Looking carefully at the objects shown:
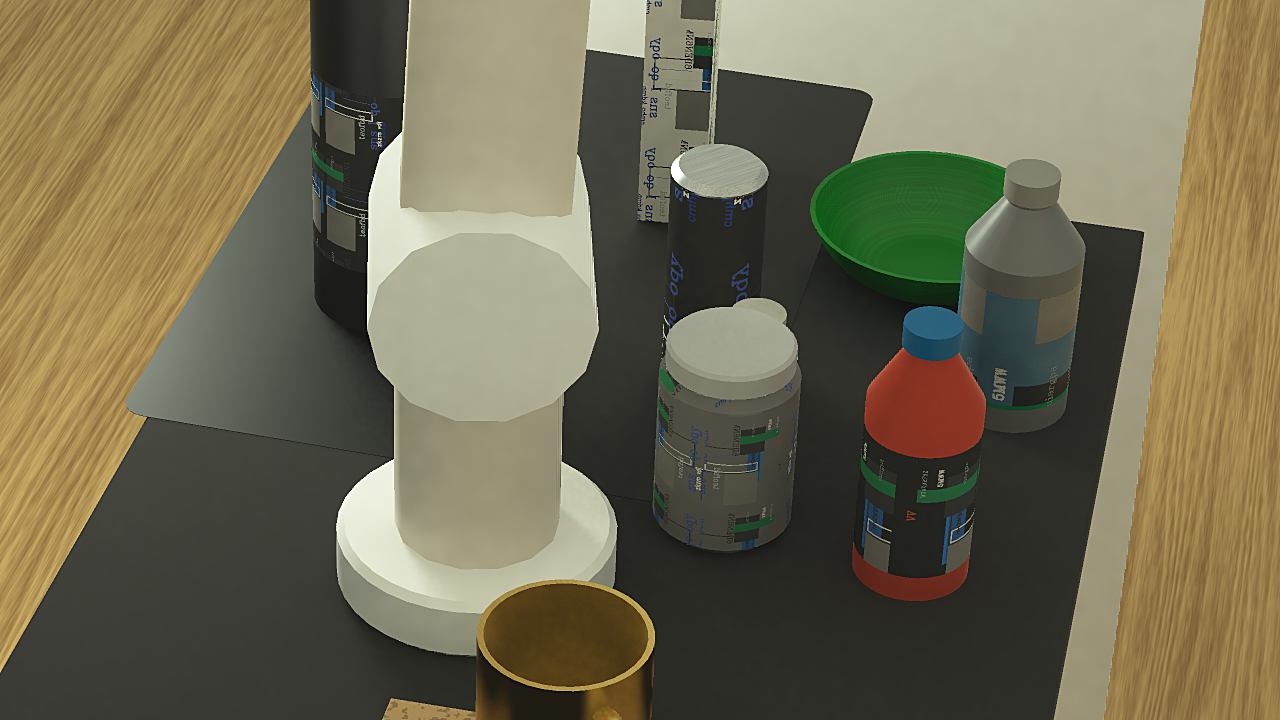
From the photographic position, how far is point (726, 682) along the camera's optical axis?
1.826 metres

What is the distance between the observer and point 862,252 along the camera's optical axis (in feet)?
7.060

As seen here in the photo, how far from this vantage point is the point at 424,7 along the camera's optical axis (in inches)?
66.05

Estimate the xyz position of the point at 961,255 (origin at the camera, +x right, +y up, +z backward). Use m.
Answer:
(0.190, 0.062, -2.156)

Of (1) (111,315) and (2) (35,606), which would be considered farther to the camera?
(1) (111,315)

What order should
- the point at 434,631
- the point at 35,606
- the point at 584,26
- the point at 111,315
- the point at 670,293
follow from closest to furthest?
1. the point at 584,26
2. the point at 434,631
3. the point at 670,293
4. the point at 35,606
5. the point at 111,315

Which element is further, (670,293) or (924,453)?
(670,293)

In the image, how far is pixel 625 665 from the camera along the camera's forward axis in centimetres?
166.1

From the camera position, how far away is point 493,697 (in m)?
1.609

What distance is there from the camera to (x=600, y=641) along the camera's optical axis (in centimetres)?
166.5

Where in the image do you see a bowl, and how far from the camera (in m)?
(905, 220), 2.178 m

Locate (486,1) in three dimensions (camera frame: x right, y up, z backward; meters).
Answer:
(-0.070, 0.163, -1.656)

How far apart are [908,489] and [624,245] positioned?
0.368m

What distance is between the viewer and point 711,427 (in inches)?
73.33

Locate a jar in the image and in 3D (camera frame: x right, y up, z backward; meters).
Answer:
(726, 430), at (0.044, -0.036, -1.862)

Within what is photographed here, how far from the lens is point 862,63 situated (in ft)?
8.385

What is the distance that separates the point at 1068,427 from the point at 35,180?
6.160 ft

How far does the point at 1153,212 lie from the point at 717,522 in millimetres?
772

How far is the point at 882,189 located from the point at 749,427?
0.355 m
